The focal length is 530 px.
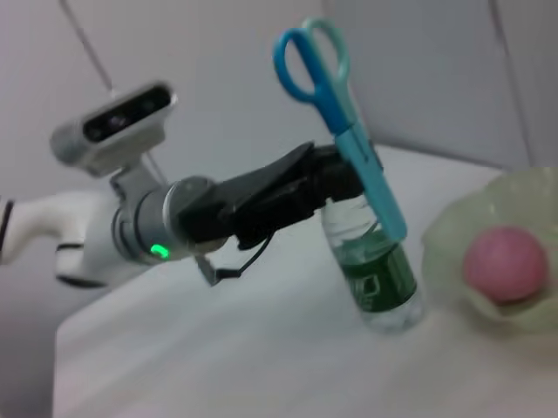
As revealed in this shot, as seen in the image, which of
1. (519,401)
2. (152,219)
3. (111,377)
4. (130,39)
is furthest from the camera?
(130,39)

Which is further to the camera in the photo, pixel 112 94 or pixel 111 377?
pixel 112 94

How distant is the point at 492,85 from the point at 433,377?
1.139 feet

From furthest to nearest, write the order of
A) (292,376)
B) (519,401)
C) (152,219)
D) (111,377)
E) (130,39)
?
1. (130,39)
2. (111,377)
3. (292,376)
4. (152,219)
5. (519,401)

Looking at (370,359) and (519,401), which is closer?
(519,401)

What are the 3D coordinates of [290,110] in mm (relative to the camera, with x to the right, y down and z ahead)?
(11, -174, 912)

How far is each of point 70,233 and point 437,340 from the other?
0.34 meters

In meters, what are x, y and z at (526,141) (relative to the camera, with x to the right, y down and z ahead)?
(0.268, -0.077, 0.592)

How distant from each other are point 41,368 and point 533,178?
2.479 feet

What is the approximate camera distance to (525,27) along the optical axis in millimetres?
513

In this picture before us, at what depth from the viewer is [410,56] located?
0.72m

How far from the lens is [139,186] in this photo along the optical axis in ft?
1.49

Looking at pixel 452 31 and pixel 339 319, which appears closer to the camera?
pixel 339 319

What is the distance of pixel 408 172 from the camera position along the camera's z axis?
761mm

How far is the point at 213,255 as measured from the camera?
2.605 feet

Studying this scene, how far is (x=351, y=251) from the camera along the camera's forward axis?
0.44m

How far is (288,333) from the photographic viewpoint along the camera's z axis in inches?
21.38

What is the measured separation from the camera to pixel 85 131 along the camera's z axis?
0.41 meters

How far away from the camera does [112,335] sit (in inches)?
27.87

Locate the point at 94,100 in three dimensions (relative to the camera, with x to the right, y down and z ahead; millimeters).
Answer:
(-285, -165, 799)

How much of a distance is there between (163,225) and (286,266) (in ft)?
0.92

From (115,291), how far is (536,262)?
0.63 metres

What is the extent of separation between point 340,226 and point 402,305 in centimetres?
9.1
